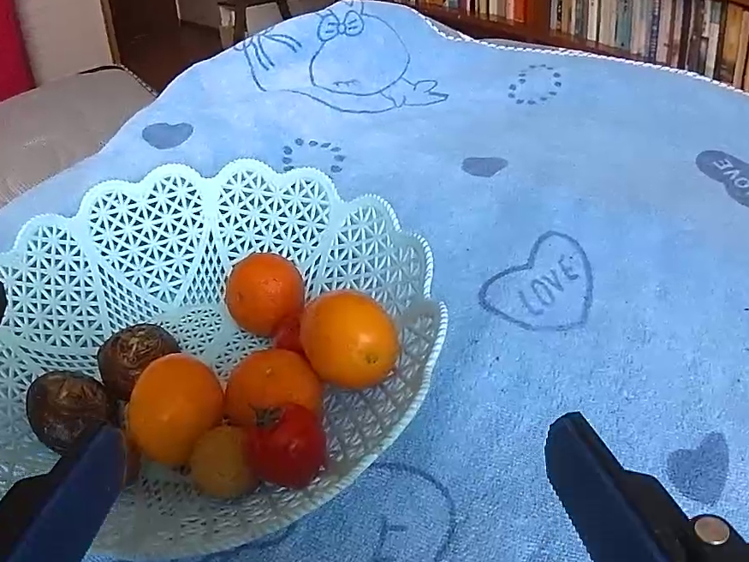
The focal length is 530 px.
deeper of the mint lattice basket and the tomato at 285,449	the mint lattice basket
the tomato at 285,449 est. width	0.025 metres
